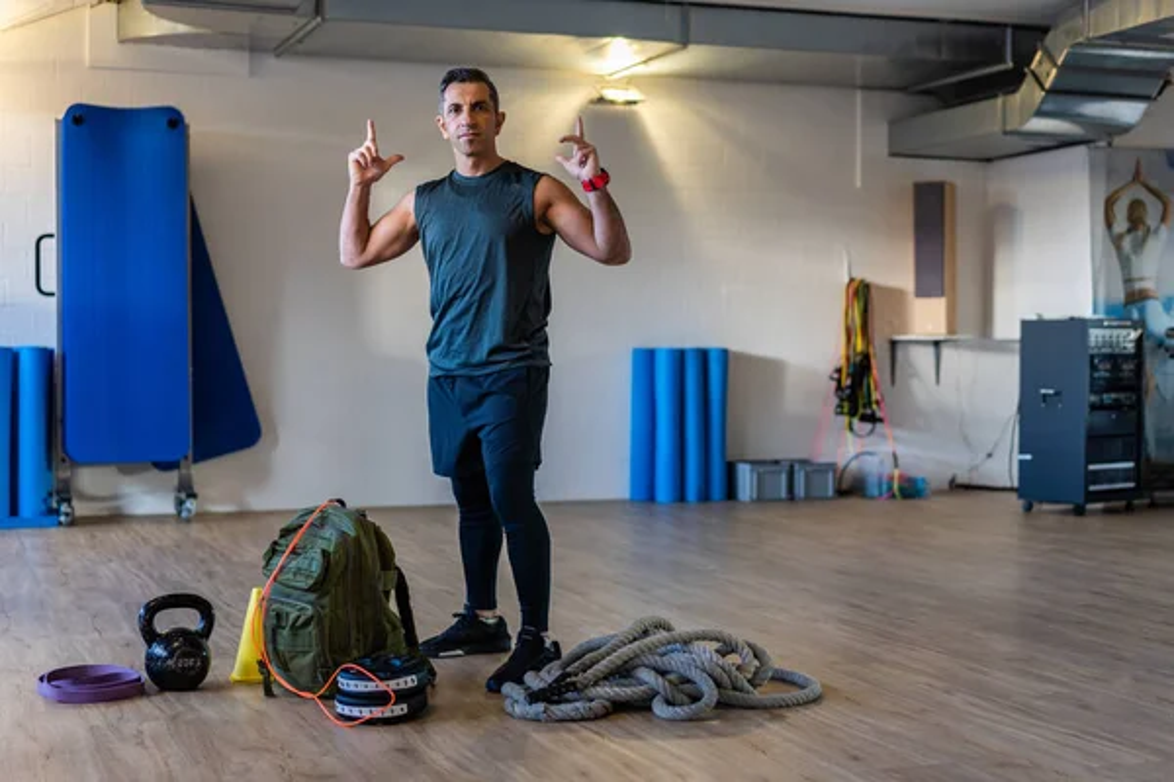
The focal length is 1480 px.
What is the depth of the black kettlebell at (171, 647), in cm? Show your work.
Opposite edges: (176, 592), (176, 691)
Physical size ~ 26.2 cm
Apparent size = 691 - 592 = 99 px
Distance = focal length * physical size / apparent size = 1480 * 26.2 / 99 = 391.7 cm
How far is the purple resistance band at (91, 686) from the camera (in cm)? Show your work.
Opposite edges: (36, 683), (145, 684)
Physical size ~ 28.1 cm
Apparent size = sqrt((145 - 36)**2 + (684 - 683)**2) = 109 px
Distance = focal length * physical size / apparent size = 1480 * 28.1 / 109 = 381.5 cm
